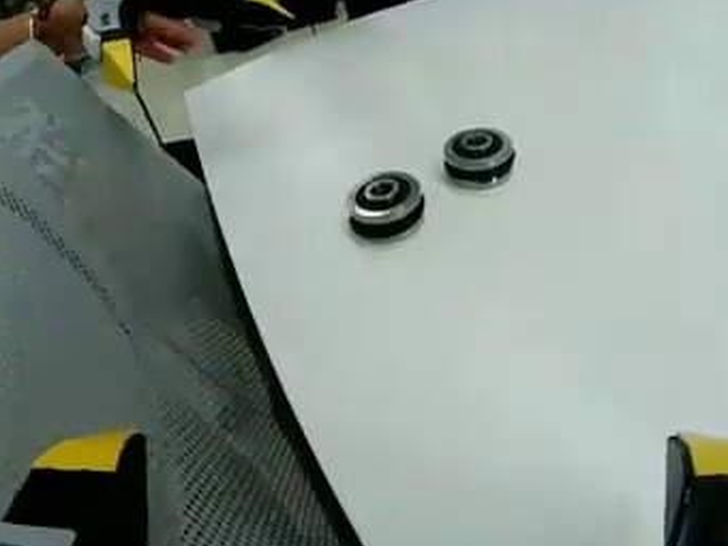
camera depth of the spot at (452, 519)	14.4 centimeters
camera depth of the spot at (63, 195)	20.6 centimeters
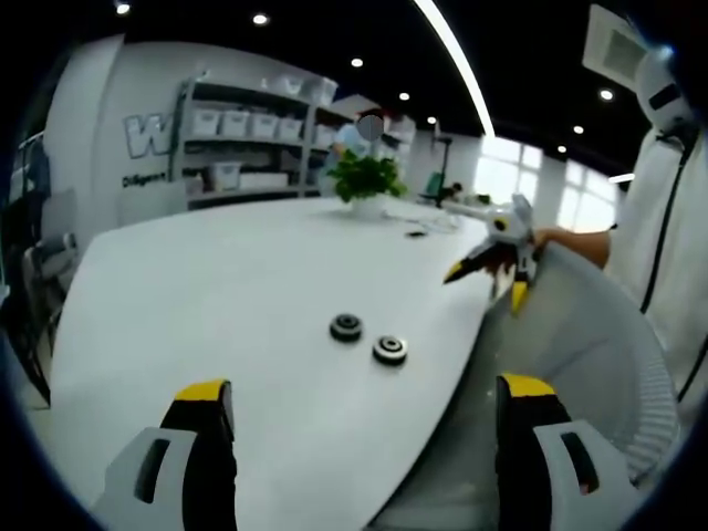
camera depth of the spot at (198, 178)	177.0 centimeters
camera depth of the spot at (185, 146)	161.8 centimeters
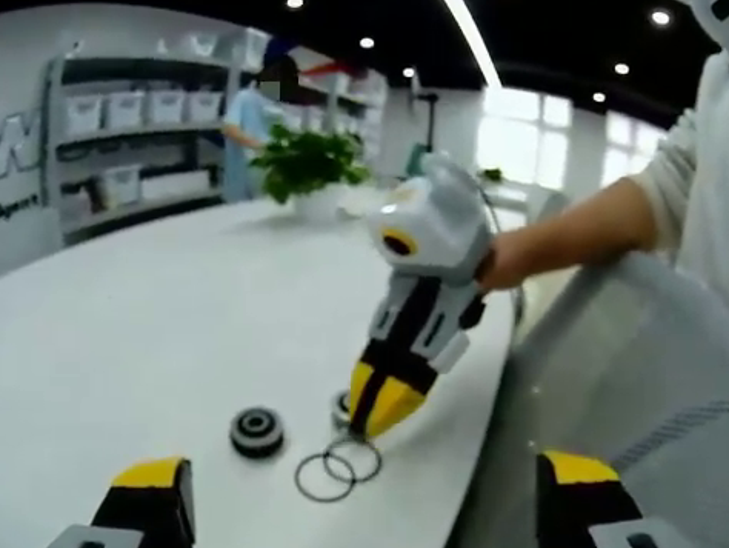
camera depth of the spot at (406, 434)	24.9 centimeters
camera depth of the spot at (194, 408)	25.0 centimeters
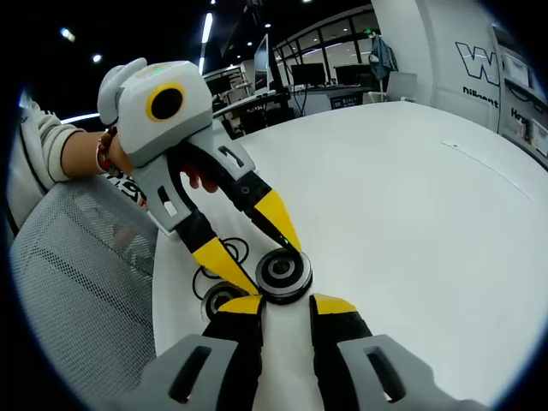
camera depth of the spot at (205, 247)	10.9 centimeters
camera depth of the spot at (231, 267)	11.1 centimeters
